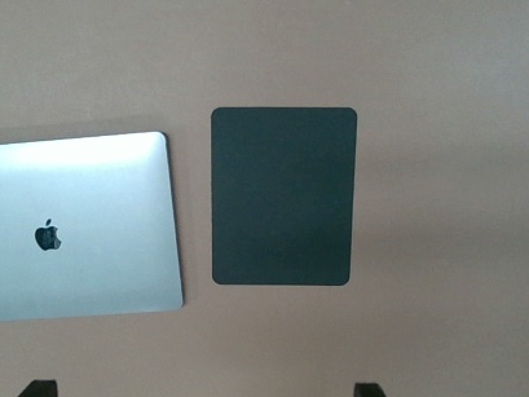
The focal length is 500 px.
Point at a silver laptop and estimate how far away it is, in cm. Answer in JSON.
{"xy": [56, 226], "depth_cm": 58.5}
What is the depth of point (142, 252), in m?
0.589
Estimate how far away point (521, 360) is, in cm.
61.9
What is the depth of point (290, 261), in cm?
59.6
